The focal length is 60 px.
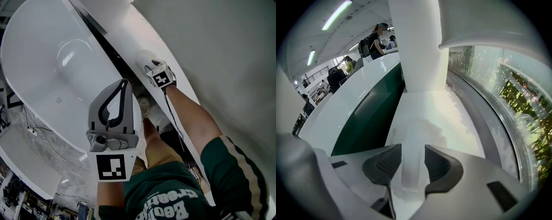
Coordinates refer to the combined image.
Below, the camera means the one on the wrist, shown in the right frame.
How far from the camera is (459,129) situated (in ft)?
0.543

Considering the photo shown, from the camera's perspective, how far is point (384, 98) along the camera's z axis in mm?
257

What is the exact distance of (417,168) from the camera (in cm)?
12.1

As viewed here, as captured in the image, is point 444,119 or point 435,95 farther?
point 435,95

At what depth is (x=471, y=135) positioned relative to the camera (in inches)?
5.77

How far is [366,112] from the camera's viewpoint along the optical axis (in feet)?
0.587

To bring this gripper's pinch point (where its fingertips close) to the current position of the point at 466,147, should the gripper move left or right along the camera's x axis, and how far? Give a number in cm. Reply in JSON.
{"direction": "right", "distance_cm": 14.7}

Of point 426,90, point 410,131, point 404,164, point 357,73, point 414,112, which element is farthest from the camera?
point 357,73

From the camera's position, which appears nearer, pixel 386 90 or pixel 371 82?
pixel 386 90

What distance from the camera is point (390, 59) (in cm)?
58.5

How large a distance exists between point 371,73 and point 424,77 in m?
0.722

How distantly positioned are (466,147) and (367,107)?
1.007 feet

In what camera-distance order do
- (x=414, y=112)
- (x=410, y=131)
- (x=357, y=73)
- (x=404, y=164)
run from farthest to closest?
(x=357, y=73) → (x=414, y=112) → (x=410, y=131) → (x=404, y=164)

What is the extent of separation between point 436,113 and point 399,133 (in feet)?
0.456

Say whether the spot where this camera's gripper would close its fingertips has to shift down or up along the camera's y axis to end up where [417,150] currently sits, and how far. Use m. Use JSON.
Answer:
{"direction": "down", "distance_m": 0.047}

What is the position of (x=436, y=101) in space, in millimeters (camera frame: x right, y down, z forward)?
(92, -39, 253)

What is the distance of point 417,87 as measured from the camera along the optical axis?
0.976 feet

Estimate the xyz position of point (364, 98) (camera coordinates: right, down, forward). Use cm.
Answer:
(-13.9, -3.8, 16.0)

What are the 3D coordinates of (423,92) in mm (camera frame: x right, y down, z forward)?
(47, -86, 300)

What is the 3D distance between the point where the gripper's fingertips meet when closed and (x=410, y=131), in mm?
83

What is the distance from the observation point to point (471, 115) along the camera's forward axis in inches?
6.85

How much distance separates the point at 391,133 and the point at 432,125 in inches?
5.06

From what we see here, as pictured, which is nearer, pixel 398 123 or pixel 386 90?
pixel 398 123

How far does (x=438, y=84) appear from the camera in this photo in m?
0.276

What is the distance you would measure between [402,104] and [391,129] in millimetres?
116

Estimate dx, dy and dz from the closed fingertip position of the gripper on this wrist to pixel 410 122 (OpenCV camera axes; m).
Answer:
(-0.003, -0.017, 0.103)

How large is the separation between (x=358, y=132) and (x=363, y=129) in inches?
0.72
